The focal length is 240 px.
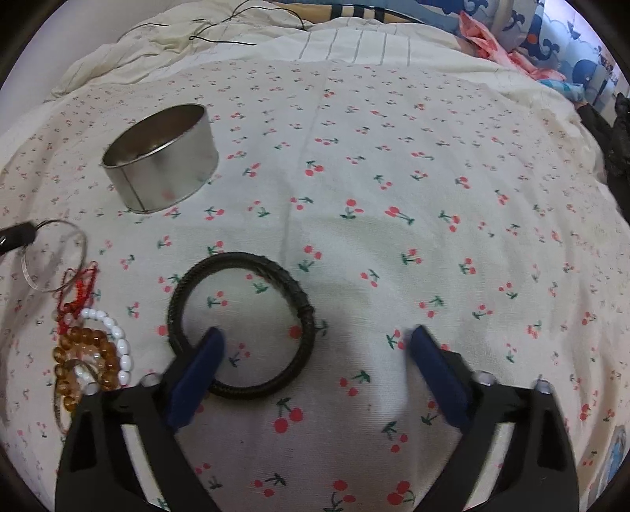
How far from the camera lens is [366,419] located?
88mm

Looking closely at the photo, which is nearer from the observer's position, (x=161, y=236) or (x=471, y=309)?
(x=471, y=309)

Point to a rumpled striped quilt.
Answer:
(354, 43)

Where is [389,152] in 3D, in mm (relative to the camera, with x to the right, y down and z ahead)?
(59, -90, 175)

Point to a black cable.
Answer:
(226,43)

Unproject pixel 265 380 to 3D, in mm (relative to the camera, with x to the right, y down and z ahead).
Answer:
(-23, 53, 100)

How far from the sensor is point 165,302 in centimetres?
11.8

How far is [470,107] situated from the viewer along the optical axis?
23.9 centimetres

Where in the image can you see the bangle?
[54, 256]

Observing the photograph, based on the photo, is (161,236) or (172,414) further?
(161,236)

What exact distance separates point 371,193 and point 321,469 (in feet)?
0.508

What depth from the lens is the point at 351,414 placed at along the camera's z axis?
0.295 ft

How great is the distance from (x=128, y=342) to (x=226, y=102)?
11.23 inches

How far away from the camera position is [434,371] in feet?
0.255

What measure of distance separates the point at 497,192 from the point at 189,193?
0.249m

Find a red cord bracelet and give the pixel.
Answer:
(79, 295)

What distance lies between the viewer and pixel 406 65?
0.344 m

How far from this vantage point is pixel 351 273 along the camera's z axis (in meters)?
0.122

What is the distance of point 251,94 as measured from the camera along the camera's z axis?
249 mm

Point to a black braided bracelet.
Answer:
(240, 323)

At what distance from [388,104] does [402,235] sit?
19.4 cm

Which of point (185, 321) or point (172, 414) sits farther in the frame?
point (185, 321)
